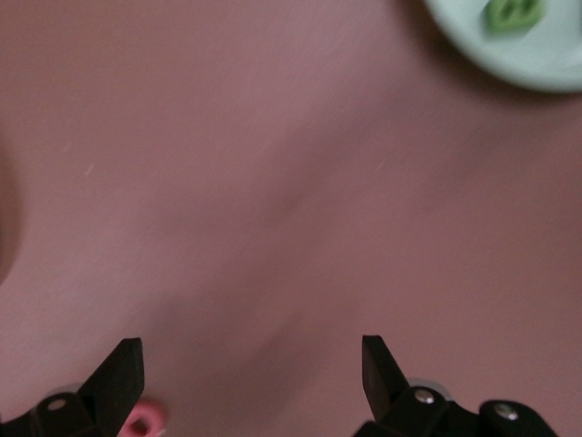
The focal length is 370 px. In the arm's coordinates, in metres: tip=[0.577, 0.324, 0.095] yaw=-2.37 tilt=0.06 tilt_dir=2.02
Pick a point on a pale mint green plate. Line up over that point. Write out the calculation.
Pale mint green plate: at (540, 58)
Going straight down, the gripper lands at: (262, 269)
Error right in the picture ≈ 0.175 m
Error up in the picture ≈ 0.137 m
Picture right, in the arm's axes = (cos(yaw), sin(yaw)) = (cos(-2.37), sin(-2.37)) = (-0.717, -0.697)
Picture up, in the arm's axes = (-sin(yaw), cos(yaw)) = (0.697, -0.717)
Move = error right × picture right + error up × picture up = 0.175 × (-0.717, -0.697) + 0.137 × (0.697, -0.717) = (-0.030, -0.220) m
Goal = tip + move = (0.577, 0.324) + (-0.030, -0.220) = (0.547, 0.104) m
Distance to move = √((-0.030)² + (-0.220)²) = 0.222 m
Lined up before the move (within 0.02 m)? 0.222 ≥ 0.02, so no
